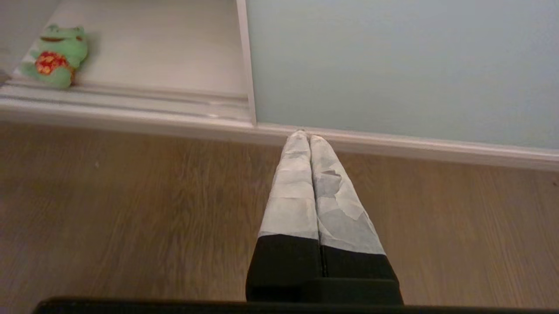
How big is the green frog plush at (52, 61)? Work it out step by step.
True span: about 15.9 cm
Opposite edges: (42, 81), (70, 28)
Span in the image = sqrt((70 - 42)^2 + (81 - 28)^2) = 60 px
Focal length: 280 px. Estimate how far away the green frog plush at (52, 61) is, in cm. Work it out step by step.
Depth = focal length * true span / span in the image = 280 * 15.9 / 60 = 74.2 cm
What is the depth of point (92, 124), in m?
0.772
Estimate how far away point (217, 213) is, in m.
0.697
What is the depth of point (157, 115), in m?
0.735
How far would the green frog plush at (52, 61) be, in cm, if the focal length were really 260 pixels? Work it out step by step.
Depth = focal length * true span / span in the image = 260 * 15.9 / 60 = 68.9 cm
